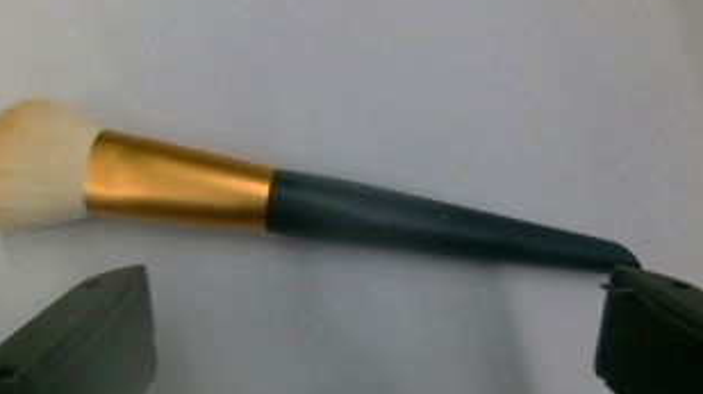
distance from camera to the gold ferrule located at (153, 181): 0.124 metres
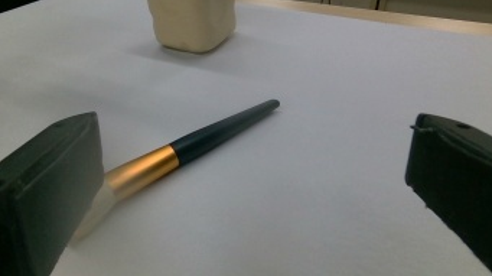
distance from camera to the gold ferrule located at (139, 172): 0.202 metres
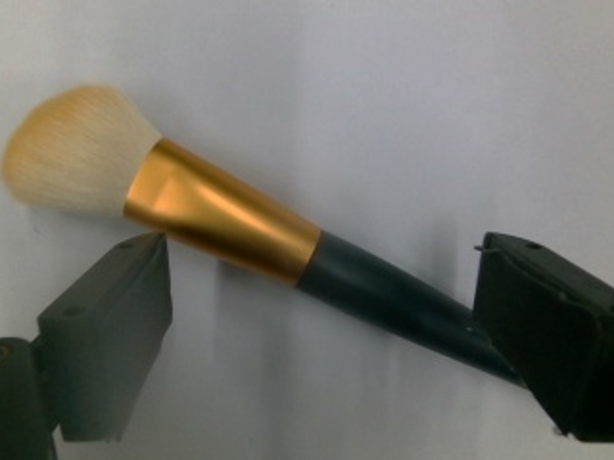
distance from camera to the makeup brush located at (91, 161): 0.096 metres
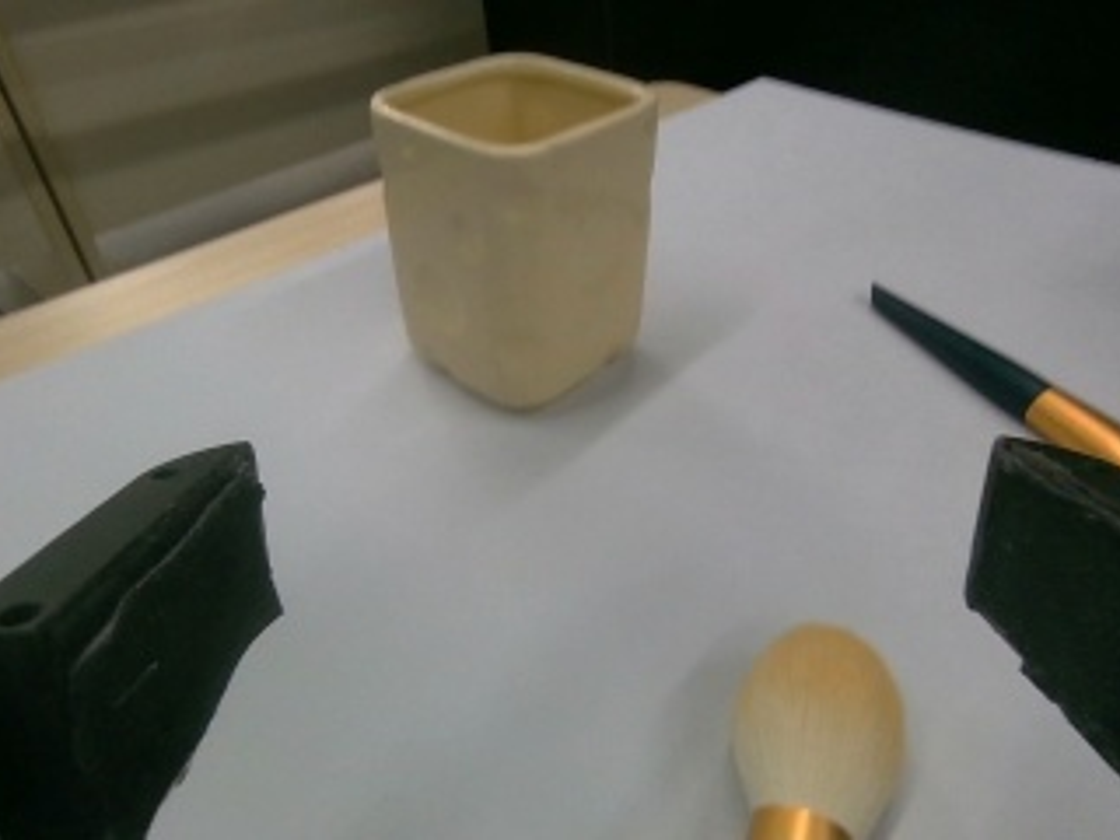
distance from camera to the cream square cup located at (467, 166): 0.235 metres
